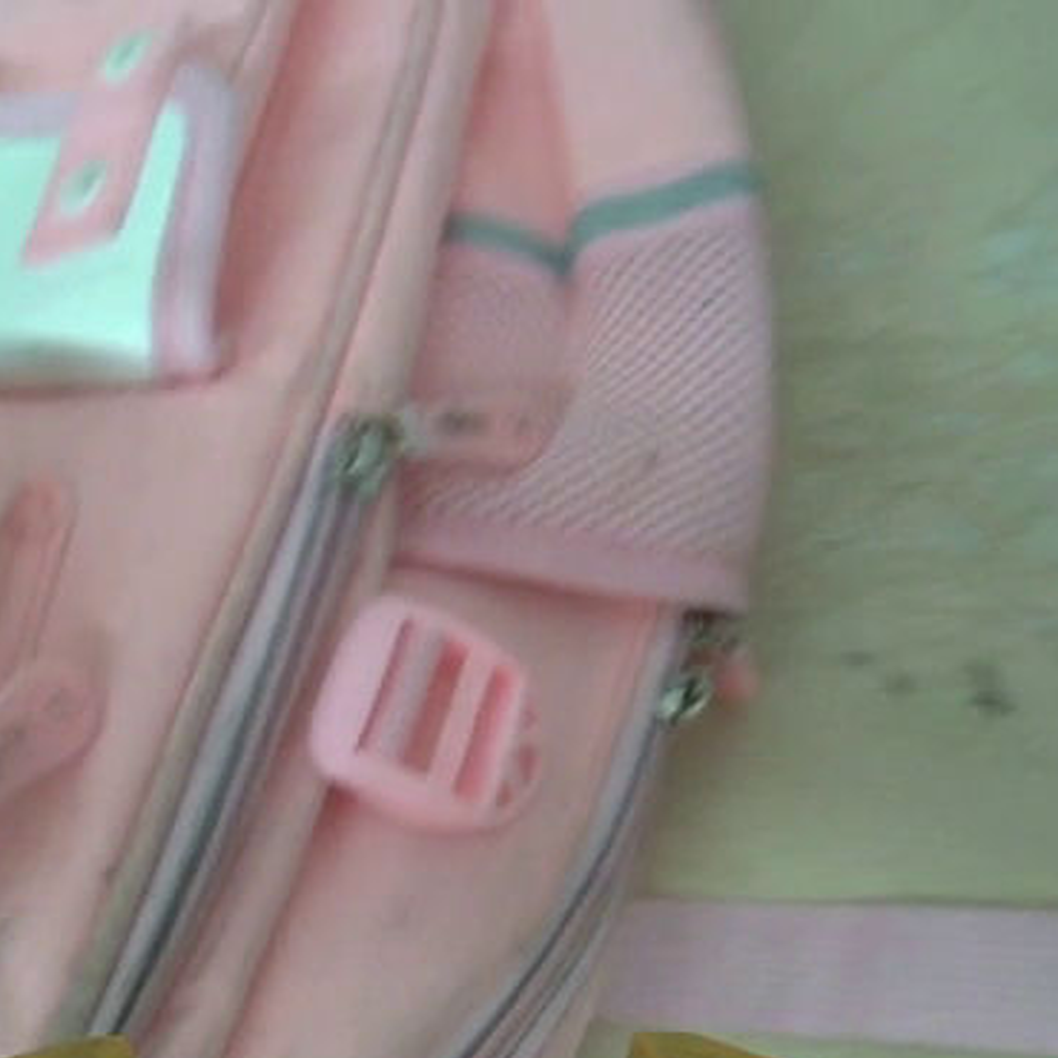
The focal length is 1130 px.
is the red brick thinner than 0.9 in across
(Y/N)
I can't answer that: there isn't a red brick in the photo.
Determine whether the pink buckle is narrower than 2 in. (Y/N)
Y
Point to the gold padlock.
This photo doesn't show any gold padlock.
